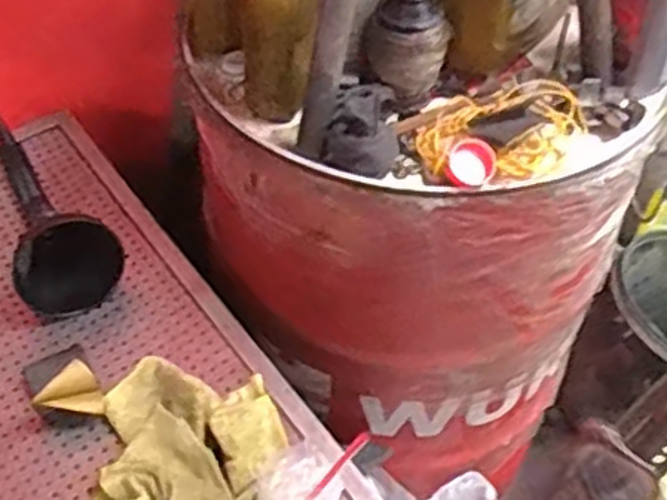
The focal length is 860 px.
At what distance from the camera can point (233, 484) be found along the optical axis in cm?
84.4

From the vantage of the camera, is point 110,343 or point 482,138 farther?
point 110,343

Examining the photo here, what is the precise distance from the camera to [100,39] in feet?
3.911

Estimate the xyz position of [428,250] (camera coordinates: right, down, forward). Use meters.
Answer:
(0.097, 0.000, 0.892)

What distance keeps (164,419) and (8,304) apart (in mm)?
267

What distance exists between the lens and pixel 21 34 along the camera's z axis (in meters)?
1.156

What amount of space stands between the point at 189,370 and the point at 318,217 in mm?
233

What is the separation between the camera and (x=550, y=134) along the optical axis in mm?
886

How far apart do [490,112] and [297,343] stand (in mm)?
393

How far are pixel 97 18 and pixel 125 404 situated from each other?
0.563 metres

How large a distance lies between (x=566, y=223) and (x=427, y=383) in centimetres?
28.5

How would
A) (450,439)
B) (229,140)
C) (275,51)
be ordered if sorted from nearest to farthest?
(275,51) < (229,140) < (450,439)

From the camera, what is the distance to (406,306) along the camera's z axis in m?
0.972

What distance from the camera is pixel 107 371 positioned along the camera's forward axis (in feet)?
3.162

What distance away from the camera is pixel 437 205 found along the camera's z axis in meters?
0.846

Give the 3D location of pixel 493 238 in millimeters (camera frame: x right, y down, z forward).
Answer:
(163, -12, 893)

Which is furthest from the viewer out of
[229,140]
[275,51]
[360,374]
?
[360,374]

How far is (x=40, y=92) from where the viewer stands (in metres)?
1.205

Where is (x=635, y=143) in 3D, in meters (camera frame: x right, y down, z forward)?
(0.308, -0.110, 0.903)

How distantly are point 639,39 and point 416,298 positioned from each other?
0.354 metres

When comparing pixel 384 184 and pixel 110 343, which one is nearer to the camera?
pixel 384 184

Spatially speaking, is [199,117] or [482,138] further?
[199,117]

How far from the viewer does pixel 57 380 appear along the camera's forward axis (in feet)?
2.932
